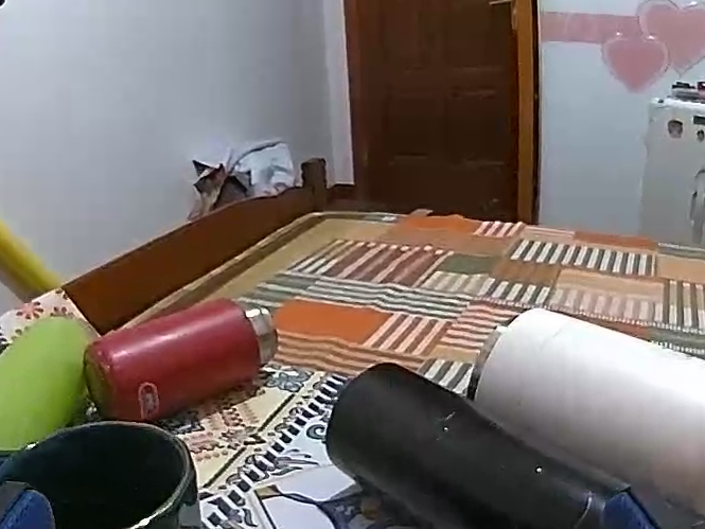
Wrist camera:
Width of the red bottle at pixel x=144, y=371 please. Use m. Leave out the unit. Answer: 0.059
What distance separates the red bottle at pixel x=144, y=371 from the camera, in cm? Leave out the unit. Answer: 38.7
